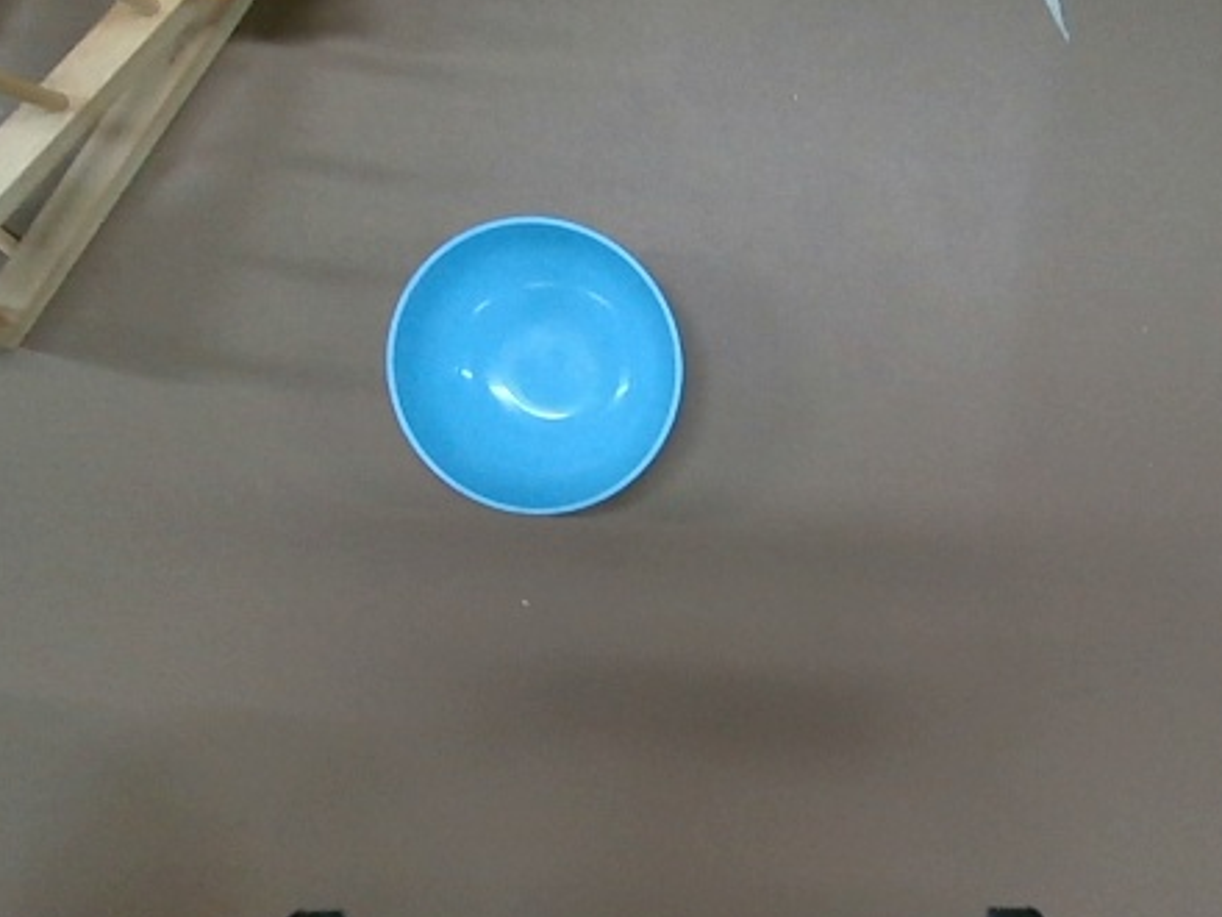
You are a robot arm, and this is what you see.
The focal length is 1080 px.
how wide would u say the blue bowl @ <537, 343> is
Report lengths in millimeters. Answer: roughly 135 mm
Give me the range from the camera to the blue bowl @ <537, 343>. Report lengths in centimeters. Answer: roughly 52.5 cm
